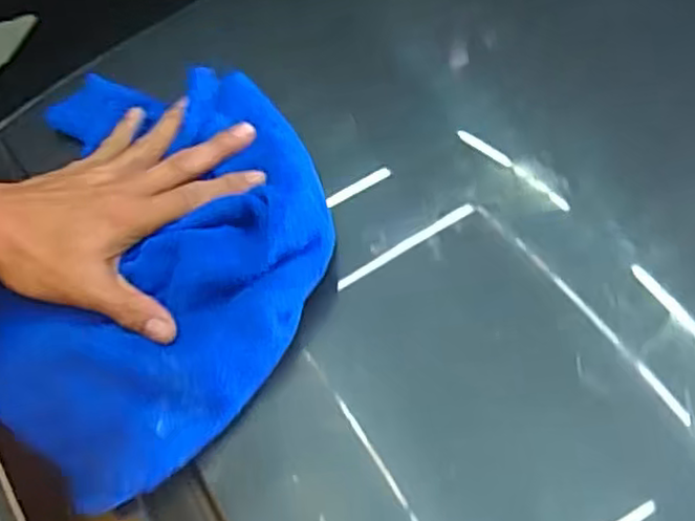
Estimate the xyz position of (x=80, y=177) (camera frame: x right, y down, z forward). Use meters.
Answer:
(-0.170, -0.051, 0.461)

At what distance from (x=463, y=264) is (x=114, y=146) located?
33.33 inches

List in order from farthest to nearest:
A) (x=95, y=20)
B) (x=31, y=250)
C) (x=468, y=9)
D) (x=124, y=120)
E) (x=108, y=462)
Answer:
1. (x=95, y=20)
2. (x=468, y=9)
3. (x=124, y=120)
4. (x=31, y=250)
5. (x=108, y=462)

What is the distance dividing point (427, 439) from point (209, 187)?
0.952 metres

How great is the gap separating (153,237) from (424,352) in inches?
36.50

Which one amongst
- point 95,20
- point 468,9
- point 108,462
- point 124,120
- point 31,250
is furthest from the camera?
point 95,20

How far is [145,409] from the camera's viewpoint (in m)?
0.386

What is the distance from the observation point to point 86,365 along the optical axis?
15.95 inches

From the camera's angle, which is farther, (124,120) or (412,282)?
(412,282)

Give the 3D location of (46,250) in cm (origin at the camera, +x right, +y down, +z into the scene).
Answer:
(-17.9, -0.6, 42.5)

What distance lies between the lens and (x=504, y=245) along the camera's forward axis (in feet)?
4.041

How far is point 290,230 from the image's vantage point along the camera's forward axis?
0.426 metres

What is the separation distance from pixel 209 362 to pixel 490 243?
2.970 feet

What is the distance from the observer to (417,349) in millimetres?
1319

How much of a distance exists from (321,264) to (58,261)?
0.156 m

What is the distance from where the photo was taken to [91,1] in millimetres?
1114

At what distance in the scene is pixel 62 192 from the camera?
0.449 metres

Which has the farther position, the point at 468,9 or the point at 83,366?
the point at 468,9

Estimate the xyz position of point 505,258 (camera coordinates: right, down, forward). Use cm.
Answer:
(26.7, 0.0, 124.0)

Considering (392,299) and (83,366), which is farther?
(392,299)

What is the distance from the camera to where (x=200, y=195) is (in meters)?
0.456

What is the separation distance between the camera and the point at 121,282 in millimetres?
428

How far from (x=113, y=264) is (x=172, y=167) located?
7.7cm
